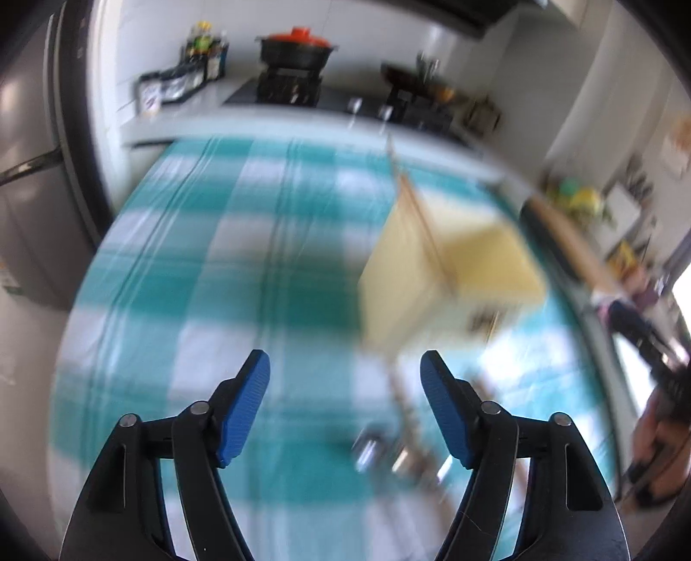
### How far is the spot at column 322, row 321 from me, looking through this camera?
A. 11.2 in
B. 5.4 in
A

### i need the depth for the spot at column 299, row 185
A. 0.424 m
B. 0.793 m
A

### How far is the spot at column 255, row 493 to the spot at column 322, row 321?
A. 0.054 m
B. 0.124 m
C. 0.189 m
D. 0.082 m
C

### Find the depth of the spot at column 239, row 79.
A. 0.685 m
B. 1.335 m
A

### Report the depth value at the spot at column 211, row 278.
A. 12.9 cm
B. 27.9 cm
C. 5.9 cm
B

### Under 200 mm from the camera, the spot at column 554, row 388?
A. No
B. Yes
A

